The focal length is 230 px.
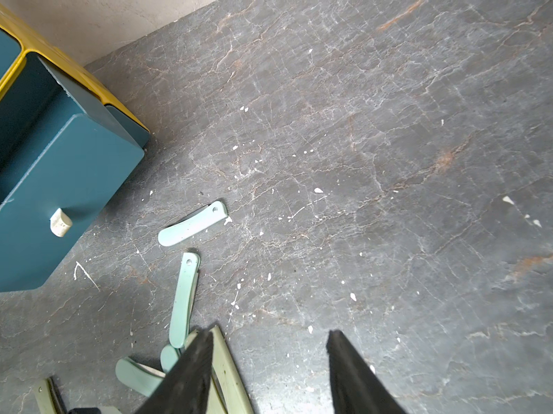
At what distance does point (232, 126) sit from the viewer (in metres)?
0.307

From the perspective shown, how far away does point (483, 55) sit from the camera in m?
0.234

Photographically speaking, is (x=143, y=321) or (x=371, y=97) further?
(x=143, y=321)

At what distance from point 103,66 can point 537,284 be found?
0.661 meters

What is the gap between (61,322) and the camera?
12.64 inches

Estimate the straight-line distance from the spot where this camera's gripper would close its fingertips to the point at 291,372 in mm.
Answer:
157

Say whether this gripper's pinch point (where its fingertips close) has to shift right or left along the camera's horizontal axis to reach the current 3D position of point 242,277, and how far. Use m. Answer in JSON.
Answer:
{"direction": "left", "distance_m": 0.037}

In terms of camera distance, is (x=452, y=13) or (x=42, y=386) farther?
(x=42, y=386)

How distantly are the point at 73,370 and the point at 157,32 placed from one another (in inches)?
19.75

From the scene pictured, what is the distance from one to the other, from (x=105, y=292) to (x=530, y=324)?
1.455 ft

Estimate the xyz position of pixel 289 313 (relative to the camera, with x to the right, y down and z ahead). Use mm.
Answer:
(12, 99, 232)

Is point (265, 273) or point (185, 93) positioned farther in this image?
point (185, 93)

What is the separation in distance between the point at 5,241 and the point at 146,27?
1.314 feet

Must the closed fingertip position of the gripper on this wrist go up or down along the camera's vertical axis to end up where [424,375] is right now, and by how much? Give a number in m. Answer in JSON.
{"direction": "down", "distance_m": 0.077}

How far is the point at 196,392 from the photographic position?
3.10 inches

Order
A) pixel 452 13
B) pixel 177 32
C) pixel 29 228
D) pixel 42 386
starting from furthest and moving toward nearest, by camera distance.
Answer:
1. pixel 177 32
2. pixel 42 386
3. pixel 452 13
4. pixel 29 228

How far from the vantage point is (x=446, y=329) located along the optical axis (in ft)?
0.633

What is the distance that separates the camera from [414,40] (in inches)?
10.17

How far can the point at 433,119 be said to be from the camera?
9.19 inches

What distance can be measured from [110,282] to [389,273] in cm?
34.3

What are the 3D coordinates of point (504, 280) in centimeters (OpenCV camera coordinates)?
(18.3, 5.5, 18.9)

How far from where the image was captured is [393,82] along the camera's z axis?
0.836 ft

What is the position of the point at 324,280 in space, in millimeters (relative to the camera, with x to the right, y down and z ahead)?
(47, 68, 229)

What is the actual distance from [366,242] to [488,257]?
0.094m

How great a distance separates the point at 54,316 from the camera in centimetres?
32.8

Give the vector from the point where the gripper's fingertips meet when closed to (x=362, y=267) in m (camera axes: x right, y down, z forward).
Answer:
(0.082, 0.003, 0.127)

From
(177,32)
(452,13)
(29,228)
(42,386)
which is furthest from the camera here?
(177,32)
